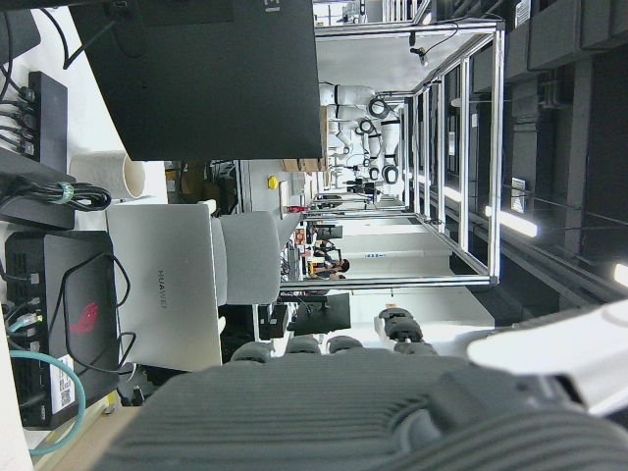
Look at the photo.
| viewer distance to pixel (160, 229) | 0.79 m |
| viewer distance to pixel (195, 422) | 0.09 m |
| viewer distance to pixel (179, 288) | 0.81 m |
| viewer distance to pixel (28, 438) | 0.60 m |
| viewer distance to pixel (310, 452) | 0.08 m |
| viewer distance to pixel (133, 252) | 0.81 m |
